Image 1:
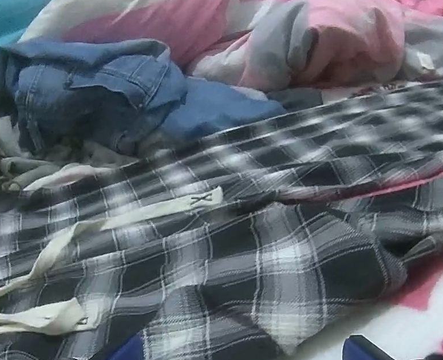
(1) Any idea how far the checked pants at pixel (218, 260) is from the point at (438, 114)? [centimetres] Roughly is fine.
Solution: about 34 cm
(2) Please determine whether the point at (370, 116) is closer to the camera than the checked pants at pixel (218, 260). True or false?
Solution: false
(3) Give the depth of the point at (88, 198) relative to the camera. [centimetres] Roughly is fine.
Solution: about 44 cm
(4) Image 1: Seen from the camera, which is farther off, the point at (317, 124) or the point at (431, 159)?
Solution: the point at (317, 124)
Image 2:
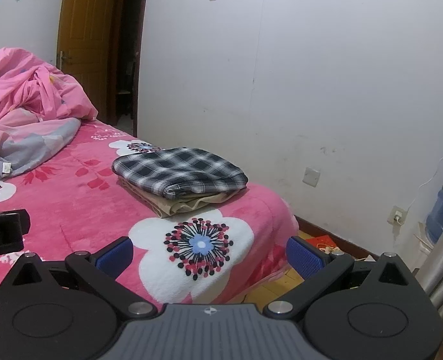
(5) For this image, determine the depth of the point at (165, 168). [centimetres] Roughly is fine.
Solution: about 52 cm
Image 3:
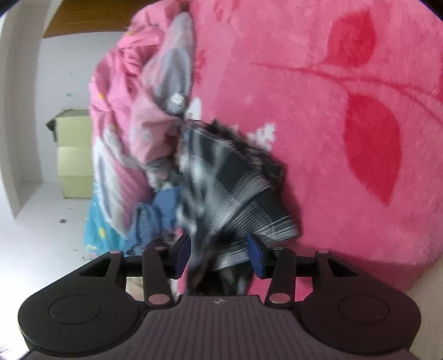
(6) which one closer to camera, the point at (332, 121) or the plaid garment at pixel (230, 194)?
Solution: the point at (332, 121)
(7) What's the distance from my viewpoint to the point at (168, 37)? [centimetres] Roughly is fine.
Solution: about 54 cm
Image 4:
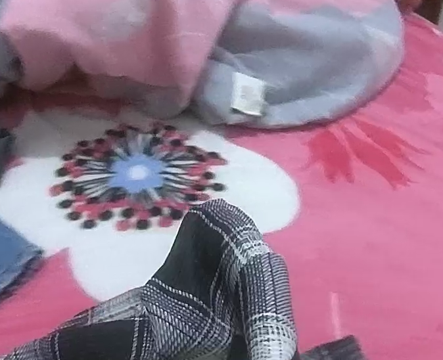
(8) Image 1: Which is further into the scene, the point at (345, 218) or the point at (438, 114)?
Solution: the point at (438, 114)
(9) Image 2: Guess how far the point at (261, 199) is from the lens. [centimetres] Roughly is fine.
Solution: about 55 cm
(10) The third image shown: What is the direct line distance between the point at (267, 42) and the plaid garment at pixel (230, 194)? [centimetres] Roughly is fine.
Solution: about 17 cm
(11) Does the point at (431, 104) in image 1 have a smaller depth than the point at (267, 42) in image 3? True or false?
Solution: false
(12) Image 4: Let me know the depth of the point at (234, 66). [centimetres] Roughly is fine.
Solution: about 41 cm
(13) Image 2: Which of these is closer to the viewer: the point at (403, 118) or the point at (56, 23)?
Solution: the point at (403, 118)
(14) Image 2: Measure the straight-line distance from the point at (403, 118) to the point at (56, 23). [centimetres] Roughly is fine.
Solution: about 273 cm
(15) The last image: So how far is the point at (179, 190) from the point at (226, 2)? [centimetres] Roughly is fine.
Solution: about 16 cm
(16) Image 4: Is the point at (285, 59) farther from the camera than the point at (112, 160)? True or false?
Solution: true
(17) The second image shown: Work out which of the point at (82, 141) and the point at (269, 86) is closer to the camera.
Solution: the point at (82, 141)
